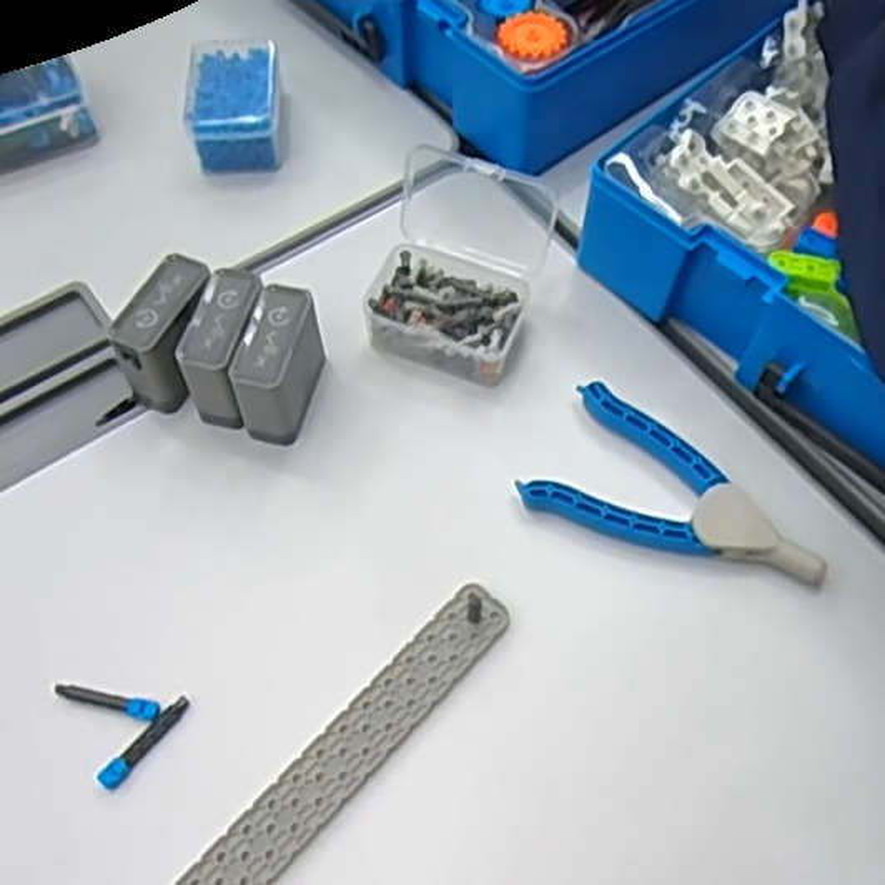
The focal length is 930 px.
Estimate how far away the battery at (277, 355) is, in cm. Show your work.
Opposite edges: (305, 289), (251, 437)
Actual size parallel to the image plane ≈ 7.4 cm
Size in the image = √((305 - 251)² + (437 - 289)²) = 158 px
Depth = focal length · actual size / size in the image = 930 · 7.4 / 158 = 43.6 cm
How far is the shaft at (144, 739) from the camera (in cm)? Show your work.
Opposite edges: (101, 787), (189, 701)
Actual size parallel to the image plane ≈ 4.9 cm
Size in the image = √((189 - 101)² + (787 - 701)²) = 123 px
Depth = focal length · actual size / size in the image = 930 · 4.9 / 123 = 37.0 cm
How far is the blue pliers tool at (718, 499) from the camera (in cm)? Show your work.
Opposite edges: (582, 404), (825, 566)
Actual size parallel to the image plane ≈ 13.2 cm
Size in the image = √((825 - 582)² + (566 - 404)²) = 292 px
Depth = focal length · actual size / size in the image = 930 · 13.2 / 292 = 42.0 cm
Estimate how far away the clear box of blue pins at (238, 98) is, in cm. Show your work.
Opposite edges: (230, 41), (230, 172)
Actual size parallel to the image plane ≈ 7.5 cm
Size in the image = 172 - 41 = 131 px
Depth = focal length · actual size / size in the image = 930 · 7.5 / 131 = 53.2 cm
